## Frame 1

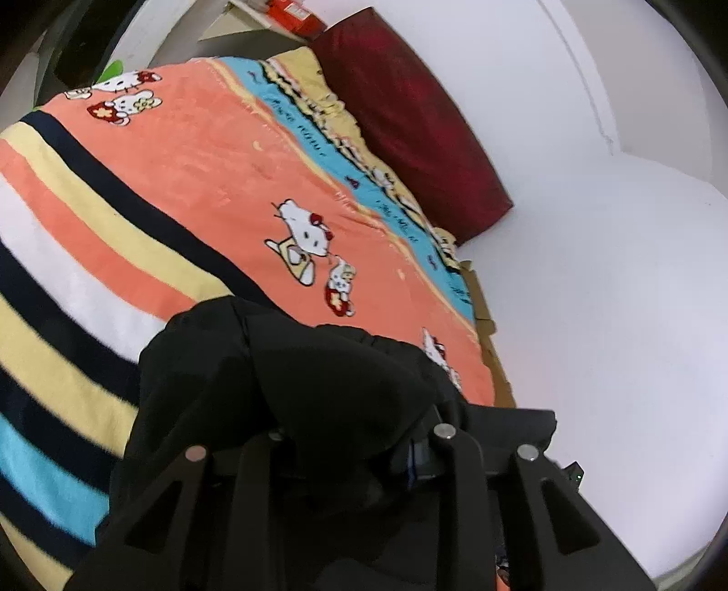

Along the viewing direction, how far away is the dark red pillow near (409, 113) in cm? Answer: 111.3
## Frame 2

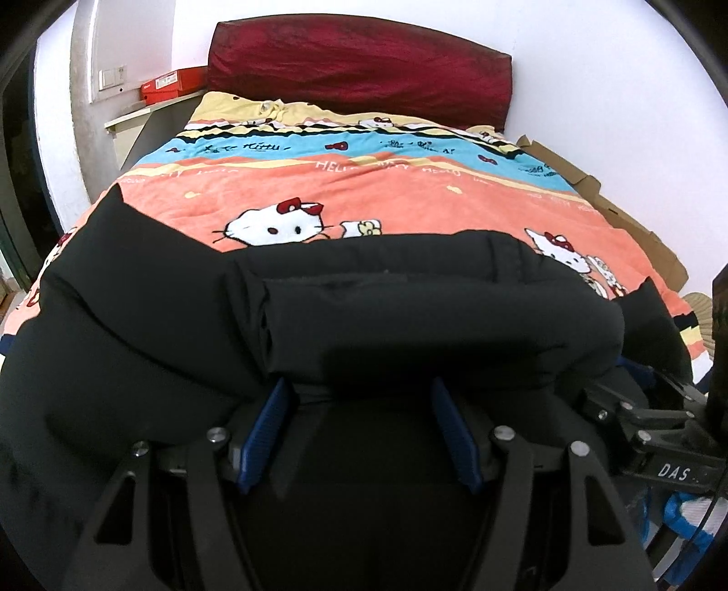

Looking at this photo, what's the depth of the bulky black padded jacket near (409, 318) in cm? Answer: 10.8
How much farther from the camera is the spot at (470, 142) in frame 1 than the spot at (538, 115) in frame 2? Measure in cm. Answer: 35.1
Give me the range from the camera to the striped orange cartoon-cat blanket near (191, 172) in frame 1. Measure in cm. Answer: 30.5
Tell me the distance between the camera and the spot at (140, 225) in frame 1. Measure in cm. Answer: 22.3
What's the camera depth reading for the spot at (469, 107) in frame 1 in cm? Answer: 114.8
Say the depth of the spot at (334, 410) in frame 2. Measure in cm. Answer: 11.4
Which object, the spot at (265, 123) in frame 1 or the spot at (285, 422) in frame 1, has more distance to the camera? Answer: spot at (265, 123) in frame 1
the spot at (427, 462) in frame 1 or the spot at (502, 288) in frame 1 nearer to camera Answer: spot at (427, 462) in frame 1
